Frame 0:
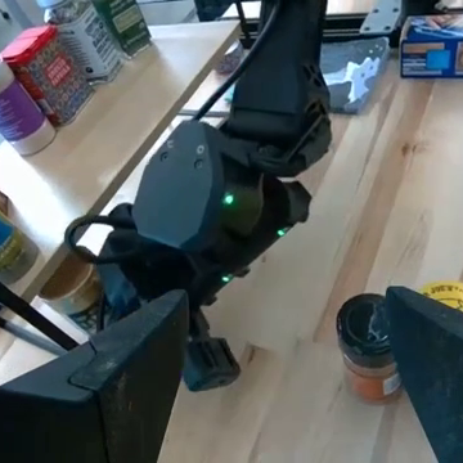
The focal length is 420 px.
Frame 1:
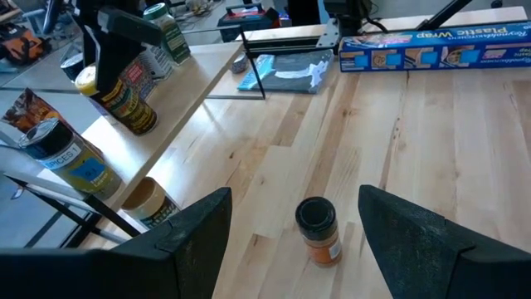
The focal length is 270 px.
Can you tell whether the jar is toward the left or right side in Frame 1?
Left.
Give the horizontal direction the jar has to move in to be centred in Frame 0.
Left.
